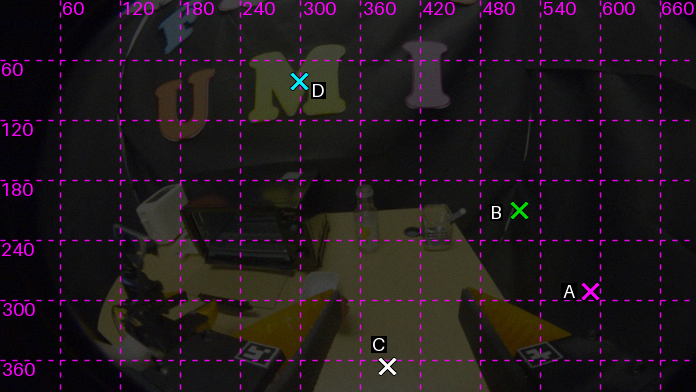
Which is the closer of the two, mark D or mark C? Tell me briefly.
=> Going with mark C.
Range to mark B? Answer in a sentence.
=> It's 30.8 in away.
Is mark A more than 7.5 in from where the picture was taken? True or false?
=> True
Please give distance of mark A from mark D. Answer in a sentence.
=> It comes to 49.2 in.
